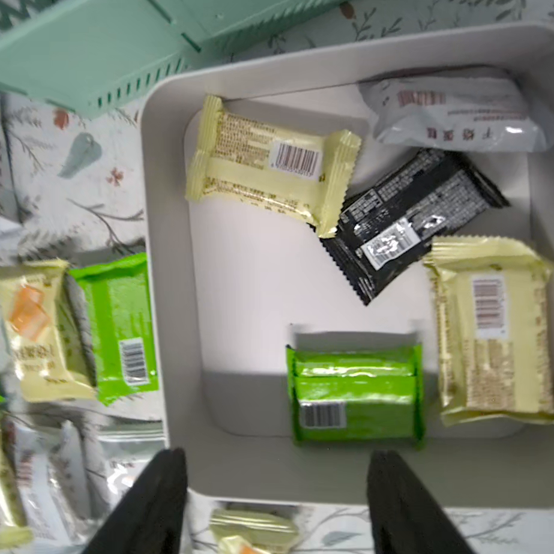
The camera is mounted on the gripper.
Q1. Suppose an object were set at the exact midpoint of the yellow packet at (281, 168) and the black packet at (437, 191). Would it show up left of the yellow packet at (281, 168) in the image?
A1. No

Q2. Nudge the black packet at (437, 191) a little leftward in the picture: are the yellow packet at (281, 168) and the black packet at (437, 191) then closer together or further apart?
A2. Closer together

